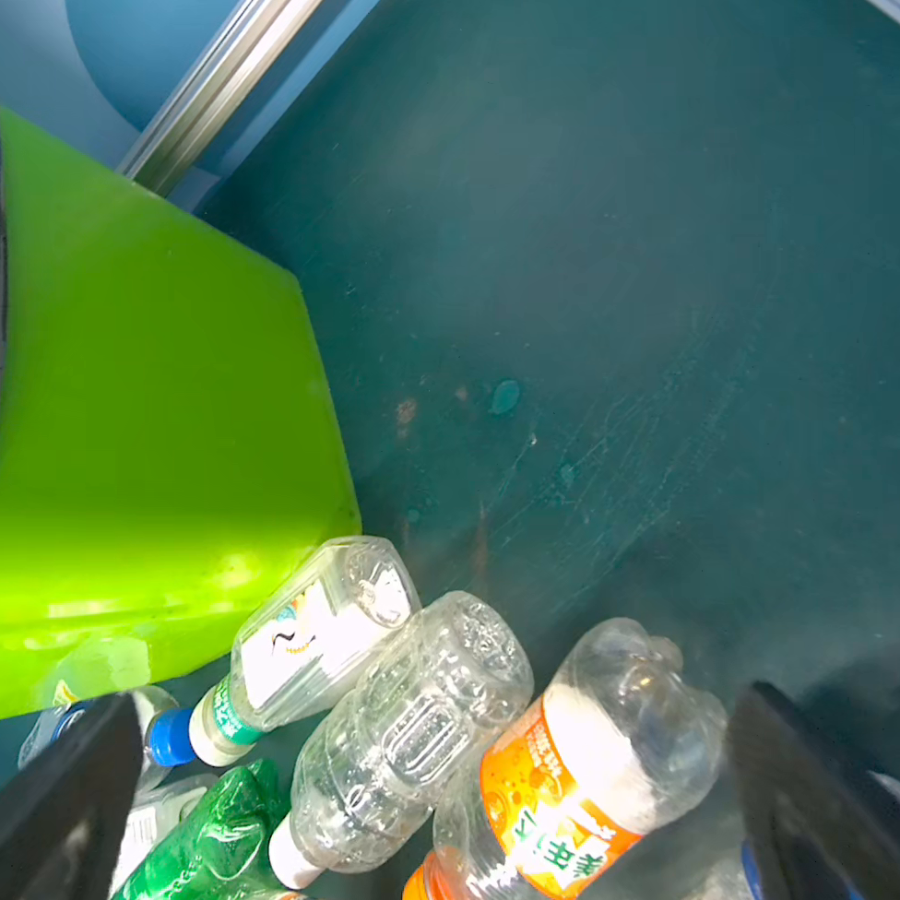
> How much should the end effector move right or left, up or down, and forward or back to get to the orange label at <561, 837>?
57 millimetres right, 159 millimetres down, 68 millimetres forward
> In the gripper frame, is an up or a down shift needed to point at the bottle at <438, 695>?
down
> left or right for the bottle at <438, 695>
right
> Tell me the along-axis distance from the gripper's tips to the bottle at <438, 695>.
117 millimetres
